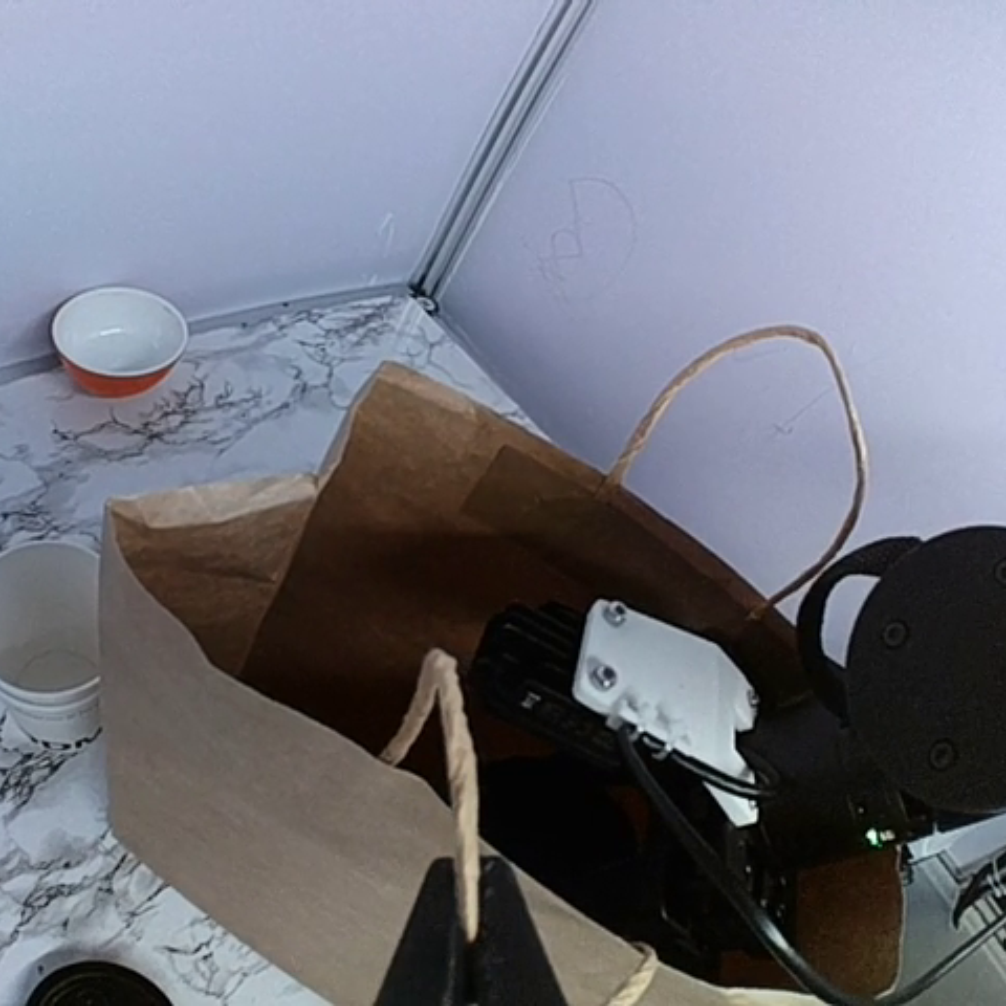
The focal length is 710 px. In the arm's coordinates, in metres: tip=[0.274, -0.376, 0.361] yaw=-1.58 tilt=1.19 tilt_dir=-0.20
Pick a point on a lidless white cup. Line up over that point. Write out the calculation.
Lidless white cup: pixel (28, 613)
Going straight down, the gripper lands at: (214, 975)
Gap right in the image ≈ -0.141 m
Gap up in the image ≈ 0.161 m
Image right, in the arm's axes = (cos(yaw), sin(yaw)) = (cos(-1.58), sin(-1.58)) = (-0.009, -1.000)
Image up, in the arm's axes = (-sin(yaw), cos(yaw)) = (1.000, -0.009)
Move = gap right * image right + gap up * image up = -0.141 * (-0.009, -1.000) + 0.161 * (1.000, -0.009) = (0.162, 0.140) m
Target = tip + move = (0.274, -0.376) + (0.162, 0.140) = (0.436, -0.236) m
Distance to move = sqrt(0.162^2 + 0.140^2) = 0.214 m
Lined up before moving (within 0.02 m)? 0.214 >= 0.02, so no
